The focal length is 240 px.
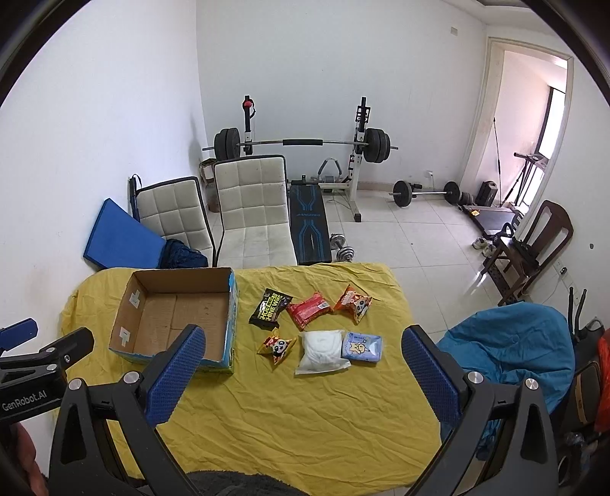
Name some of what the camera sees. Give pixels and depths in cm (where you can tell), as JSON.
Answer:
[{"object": "yellow-covered table", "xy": [305, 412], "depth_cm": 46.0}, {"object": "panda snack", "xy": [276, 346], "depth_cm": 54.1}, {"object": "blue tissue pack", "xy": [362, 346], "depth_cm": 55.7}, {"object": "blue beanbag", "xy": [507, 351]}, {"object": "wooden chair", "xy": [534, 244]}, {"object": "white pouch", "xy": [322, 350], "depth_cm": 53.2}]

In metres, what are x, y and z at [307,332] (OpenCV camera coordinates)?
(0.008, 0.184, 0.576)

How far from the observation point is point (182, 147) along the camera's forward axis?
5.157 ft

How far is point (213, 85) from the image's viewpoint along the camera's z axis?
5.393ft

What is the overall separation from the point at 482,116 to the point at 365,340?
9.540 feet

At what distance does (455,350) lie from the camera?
2.578 feet

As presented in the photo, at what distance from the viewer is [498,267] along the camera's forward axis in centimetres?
176.1

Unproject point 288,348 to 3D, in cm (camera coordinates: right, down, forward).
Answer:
(-3.9, 22.1, 55.7)

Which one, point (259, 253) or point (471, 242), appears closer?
point (259, 253)

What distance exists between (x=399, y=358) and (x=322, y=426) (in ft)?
0.87

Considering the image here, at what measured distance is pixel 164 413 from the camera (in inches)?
2.69

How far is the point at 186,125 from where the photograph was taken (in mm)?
1591

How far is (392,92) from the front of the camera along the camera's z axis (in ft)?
5.77

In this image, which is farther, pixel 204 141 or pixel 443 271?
pixel 204 141

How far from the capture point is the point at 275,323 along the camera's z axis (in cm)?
61.8

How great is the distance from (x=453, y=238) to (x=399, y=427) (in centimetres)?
219.4

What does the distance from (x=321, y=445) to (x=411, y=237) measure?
6.576ft
